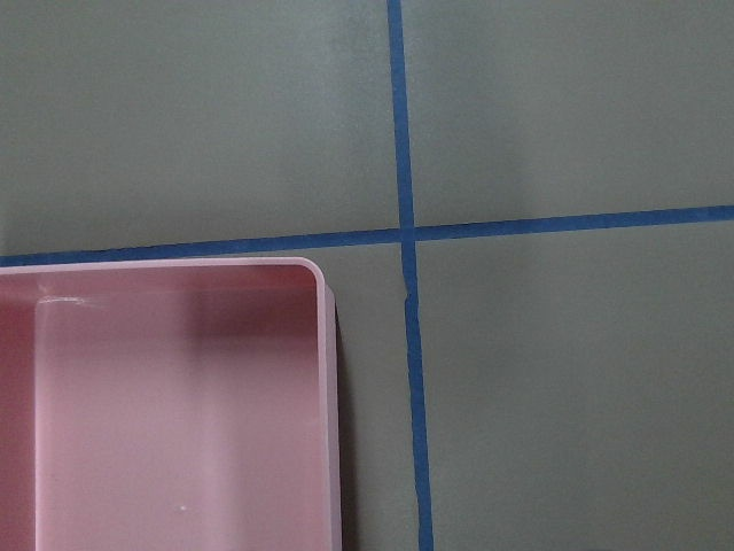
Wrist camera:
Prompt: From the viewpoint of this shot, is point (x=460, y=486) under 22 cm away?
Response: No.

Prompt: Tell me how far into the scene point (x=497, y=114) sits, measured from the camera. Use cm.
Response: 38.2 cm.

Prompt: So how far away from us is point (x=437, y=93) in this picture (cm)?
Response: 38.6 cm.

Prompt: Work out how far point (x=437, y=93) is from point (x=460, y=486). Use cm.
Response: 28.0 cm.

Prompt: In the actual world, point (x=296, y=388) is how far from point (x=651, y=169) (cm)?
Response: 29.5 cm.

